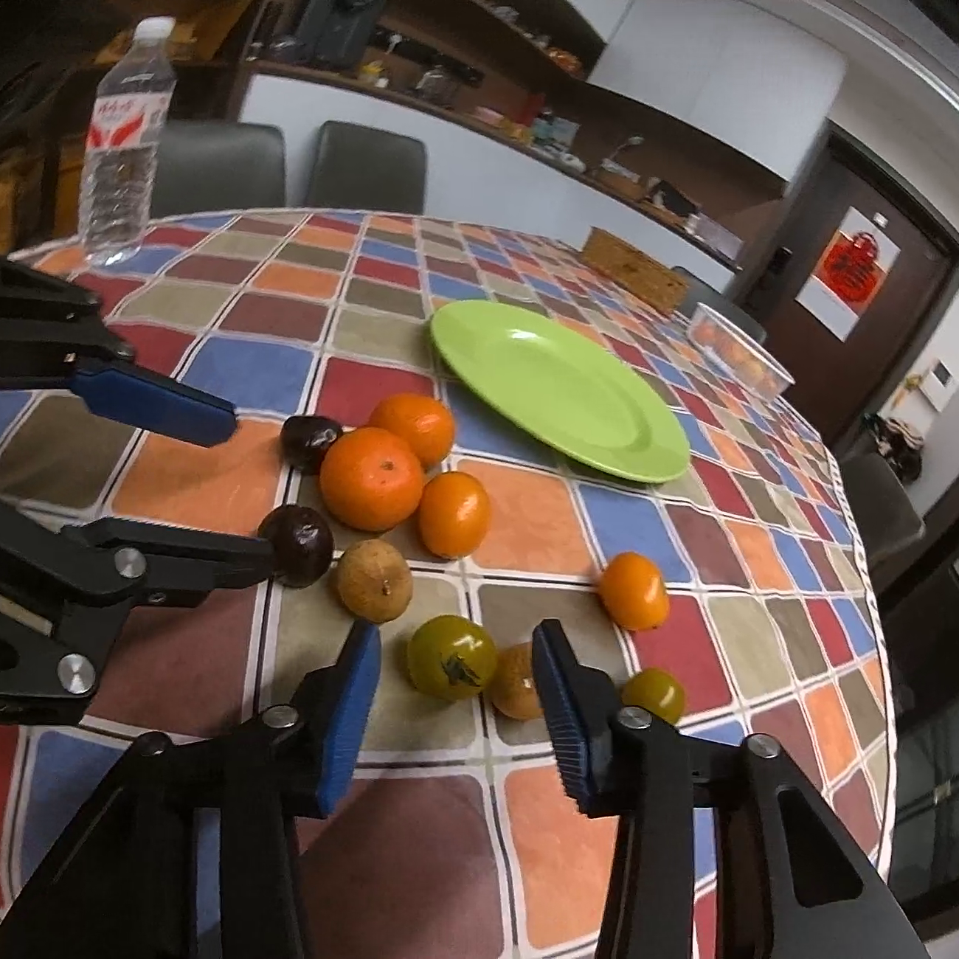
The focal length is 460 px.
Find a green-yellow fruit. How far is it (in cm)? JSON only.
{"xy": [451, 658], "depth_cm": 13.3}
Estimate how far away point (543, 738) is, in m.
0.147
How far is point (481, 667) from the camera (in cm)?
13.5
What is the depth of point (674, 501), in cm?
29.6
